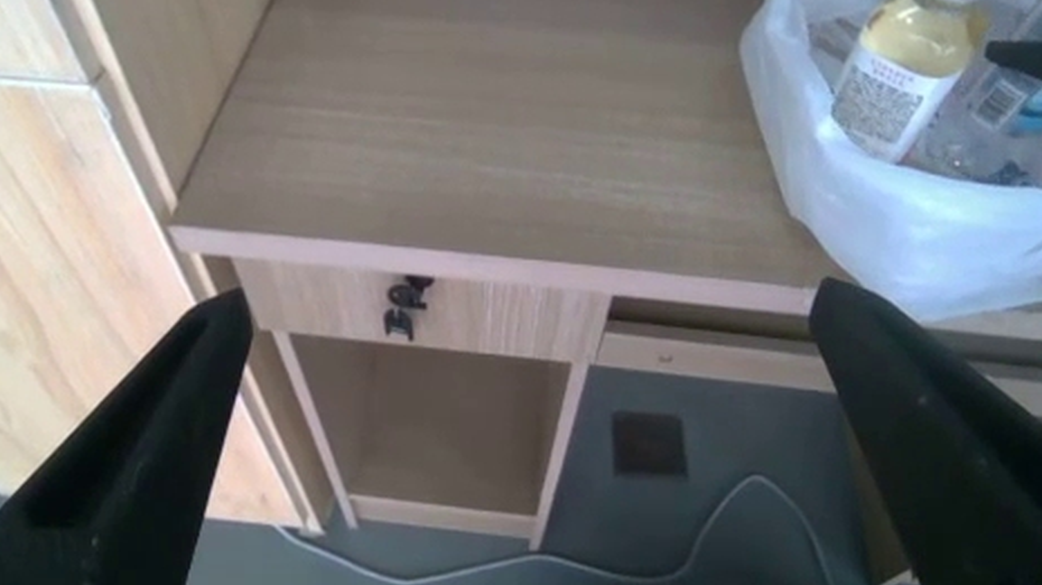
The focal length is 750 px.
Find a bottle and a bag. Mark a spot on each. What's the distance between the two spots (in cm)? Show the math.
Bottle: pixel (924, 32), depth ≈ 39.6 cm
Bag: pixel (960, 247), depth ≈ 38.8 cm
Gap in the image plane ≈ 11.8 cm
Depth gap = 39.6 - 38.8 = 0.8 cm
Total distance = √(gap in the image plane² + depth gap²) = √(11.8² + 0.8²) = 11.8 cm
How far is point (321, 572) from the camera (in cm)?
103.7
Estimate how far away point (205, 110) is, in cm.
53.1
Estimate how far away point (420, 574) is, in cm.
103.5
